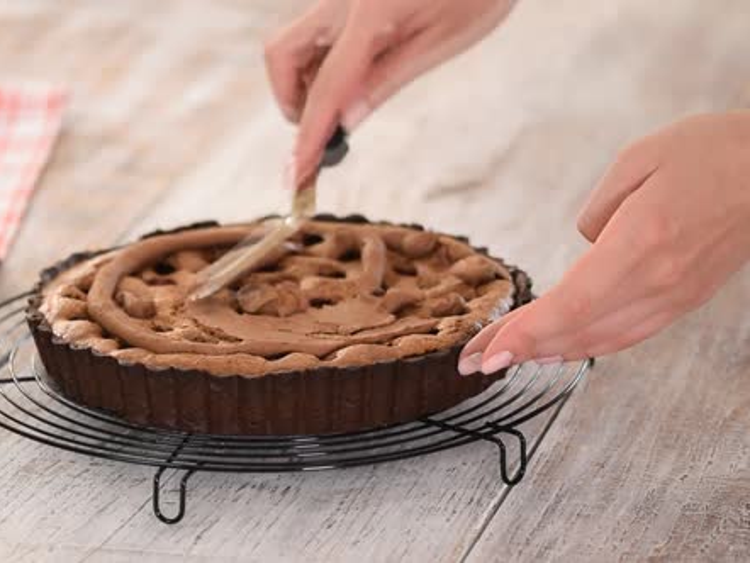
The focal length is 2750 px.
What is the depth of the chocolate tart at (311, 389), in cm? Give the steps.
Edges: (39, 275), (480, 392)
Actual size ≈ 21.1 cm
Size in pixels = √((480 − 39)² + (392 − 275)²) = 456 px
Distance from the camera = focal length × actual size / size in pixels = 2750 × 21.1 / 456 = 127.2 cm
